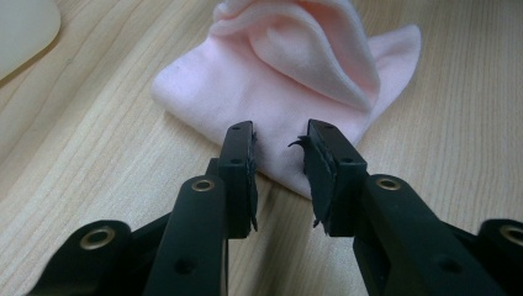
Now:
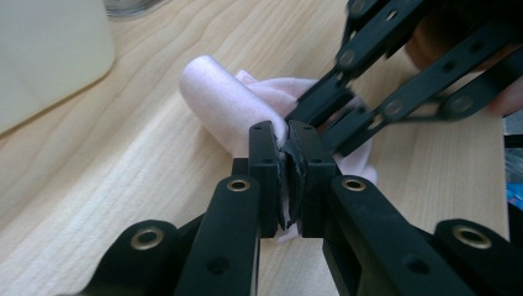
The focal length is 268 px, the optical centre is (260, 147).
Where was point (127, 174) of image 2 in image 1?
[85, 144]
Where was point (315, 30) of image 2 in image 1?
out of view
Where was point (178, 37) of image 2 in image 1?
out of view
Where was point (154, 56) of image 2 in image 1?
[108, 13]
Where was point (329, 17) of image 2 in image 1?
out of view
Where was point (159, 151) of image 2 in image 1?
[119, 114]
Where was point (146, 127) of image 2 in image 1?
[103, 91]
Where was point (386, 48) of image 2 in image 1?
out of view
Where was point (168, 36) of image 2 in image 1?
out of view
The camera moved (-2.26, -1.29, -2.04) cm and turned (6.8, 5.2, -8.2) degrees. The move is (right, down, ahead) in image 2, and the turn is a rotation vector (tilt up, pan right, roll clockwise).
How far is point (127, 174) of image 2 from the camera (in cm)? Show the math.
In image 1: (85, 144)
Lens distortion: small
With the camera's turn undone = (85, 144) rotated by (-6.8, -5.2, 8.2) degrees = (48, 148)
Disparity in x = 48 - 127 = -79 px
Pixels from centre = 48 - 260 = -212 px
Depth = (focal length * move right - pixels from centre * move ahead) / disparity = (268 * (-2.26) - (-212) * (-2.04)) / (-79) = (-605.68 - 432.48) / (-79) = -1038.16 / (-79) = 13.1 cm
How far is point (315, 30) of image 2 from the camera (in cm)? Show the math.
In image 1: out of view, so can't triangulate
Depth: about 22.7 cm
